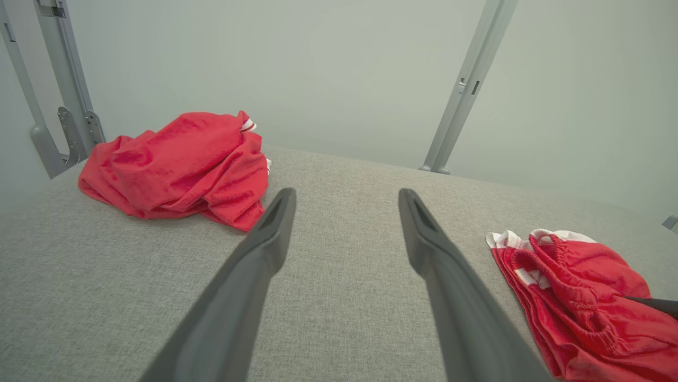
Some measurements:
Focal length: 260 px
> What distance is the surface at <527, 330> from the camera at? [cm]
21.8 cm
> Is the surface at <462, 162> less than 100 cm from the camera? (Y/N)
Y
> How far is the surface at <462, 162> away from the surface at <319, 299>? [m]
0.724 m
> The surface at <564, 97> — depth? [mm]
680 mm
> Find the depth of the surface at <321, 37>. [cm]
60.6 cm
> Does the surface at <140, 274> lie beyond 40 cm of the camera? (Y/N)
N
